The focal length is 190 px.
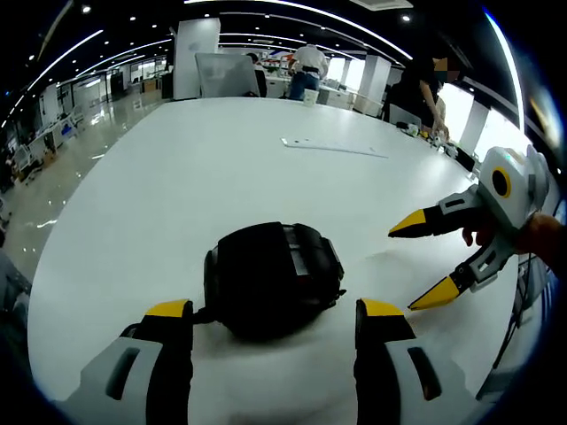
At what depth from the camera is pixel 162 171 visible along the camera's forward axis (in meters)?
0.276

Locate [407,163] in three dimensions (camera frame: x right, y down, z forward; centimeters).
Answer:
(41.4, -16.4, 48.0)

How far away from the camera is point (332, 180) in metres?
0.310

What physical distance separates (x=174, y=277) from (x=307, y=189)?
0.218 m

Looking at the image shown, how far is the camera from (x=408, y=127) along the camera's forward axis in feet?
3.025

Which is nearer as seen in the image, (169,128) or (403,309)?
(403,309)

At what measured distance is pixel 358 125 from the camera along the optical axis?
0.692 metres

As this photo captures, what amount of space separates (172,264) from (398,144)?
2.734 ft

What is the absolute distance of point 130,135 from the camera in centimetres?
40.2

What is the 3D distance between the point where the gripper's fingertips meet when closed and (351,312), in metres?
0.082

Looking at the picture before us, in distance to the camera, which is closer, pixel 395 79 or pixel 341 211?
pixel 341 211

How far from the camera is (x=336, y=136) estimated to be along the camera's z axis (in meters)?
0.494

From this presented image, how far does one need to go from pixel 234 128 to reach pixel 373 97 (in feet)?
19.565

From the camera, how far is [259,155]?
33.8 cm

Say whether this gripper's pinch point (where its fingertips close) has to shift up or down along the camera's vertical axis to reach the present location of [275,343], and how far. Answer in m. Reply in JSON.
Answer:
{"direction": "down", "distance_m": 0.048}

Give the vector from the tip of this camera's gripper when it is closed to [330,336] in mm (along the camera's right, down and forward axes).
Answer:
(41, 49, 19)

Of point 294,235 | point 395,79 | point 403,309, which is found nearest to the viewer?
point 294,235

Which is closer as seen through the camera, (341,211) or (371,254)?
(371,254)

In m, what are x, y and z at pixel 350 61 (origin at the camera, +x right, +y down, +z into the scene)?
(2.320, -4.986, 4.224)

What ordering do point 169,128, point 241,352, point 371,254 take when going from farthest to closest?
1. point 169,128
2. point 371,254
3. point 241,352

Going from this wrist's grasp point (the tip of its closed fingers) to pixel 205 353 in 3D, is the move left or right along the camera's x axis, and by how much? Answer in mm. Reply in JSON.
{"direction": "left", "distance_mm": 62}

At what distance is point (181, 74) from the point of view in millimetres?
3112

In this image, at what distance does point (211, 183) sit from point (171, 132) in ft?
0.975

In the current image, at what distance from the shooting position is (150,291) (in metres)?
0.136

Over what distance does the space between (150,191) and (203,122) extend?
1.065 feet

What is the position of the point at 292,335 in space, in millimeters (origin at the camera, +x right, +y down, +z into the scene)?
(11, 102, 134)

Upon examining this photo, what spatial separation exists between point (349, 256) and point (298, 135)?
0.357 meters
